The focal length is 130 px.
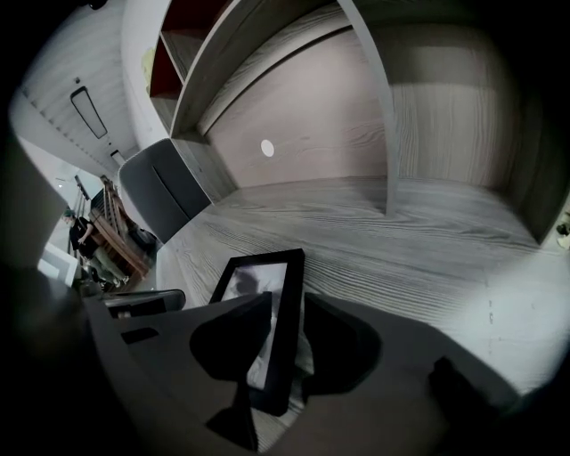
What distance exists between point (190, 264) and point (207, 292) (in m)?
0.12

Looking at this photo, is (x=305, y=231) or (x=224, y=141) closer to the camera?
(x=305, y=231)

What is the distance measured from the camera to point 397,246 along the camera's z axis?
0.397 feet

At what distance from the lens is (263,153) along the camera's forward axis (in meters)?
0.37

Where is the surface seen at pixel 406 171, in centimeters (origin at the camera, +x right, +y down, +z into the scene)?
(21.8, -10.5, 19.0)

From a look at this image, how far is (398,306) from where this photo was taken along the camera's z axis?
0.08 metres

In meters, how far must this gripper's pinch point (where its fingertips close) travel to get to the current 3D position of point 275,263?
0.05

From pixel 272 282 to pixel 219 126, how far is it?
518 mm

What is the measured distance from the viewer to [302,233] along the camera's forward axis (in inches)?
7.63

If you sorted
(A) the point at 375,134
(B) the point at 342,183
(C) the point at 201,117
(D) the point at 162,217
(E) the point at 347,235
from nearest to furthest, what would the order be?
(E) the point at 347,235 → (A) the point at 375,134 → (B) the point at 342,183 → (C) the point at 201,117 → (D) the point at 162,217

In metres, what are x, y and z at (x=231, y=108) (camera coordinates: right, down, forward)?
(-0.165, -0.347, 0.295)

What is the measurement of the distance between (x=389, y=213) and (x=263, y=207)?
257mm

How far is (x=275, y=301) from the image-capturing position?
127mm

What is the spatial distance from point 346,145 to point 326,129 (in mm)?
51

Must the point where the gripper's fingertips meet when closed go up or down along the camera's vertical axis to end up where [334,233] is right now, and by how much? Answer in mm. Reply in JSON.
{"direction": "up", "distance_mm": 46}

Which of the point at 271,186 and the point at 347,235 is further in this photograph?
the point at 271,186

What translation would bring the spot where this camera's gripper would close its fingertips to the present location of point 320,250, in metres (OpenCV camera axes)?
(0.046, -0.026, 0.053)

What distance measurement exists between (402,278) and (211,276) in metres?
0.25

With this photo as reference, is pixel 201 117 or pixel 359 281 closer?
pixel 359 281

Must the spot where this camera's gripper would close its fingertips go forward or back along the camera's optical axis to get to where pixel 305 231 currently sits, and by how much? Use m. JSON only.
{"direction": "forward", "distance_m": 0.089}

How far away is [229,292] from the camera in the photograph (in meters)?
0.15

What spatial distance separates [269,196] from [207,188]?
13.31 inches

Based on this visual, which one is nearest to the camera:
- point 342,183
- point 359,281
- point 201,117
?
point 359,281

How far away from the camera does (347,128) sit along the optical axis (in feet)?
0.68

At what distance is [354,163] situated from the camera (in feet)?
0.81

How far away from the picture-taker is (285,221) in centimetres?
23.4

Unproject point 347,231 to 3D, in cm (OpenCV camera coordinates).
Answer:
(7.7, 0.4, 16.5)
